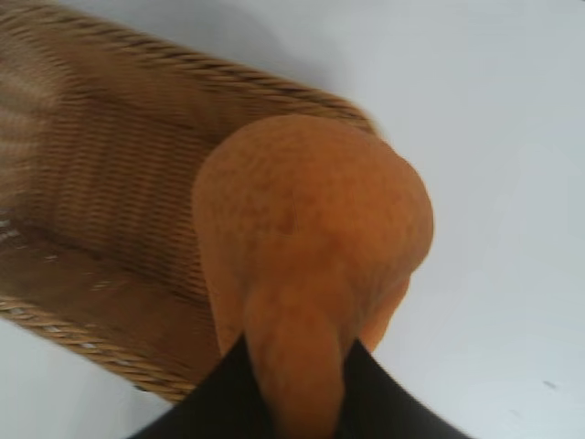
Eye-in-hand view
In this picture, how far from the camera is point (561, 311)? I'd estimate 12.4 inches.
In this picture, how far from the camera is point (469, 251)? I'd estimate 12.7 inches.
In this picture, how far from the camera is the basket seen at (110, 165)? I'd estimate 12.9 inches.
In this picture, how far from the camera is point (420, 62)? I'd estimate 13.2 inches.
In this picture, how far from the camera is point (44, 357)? I'd estimate 14.0 inches.
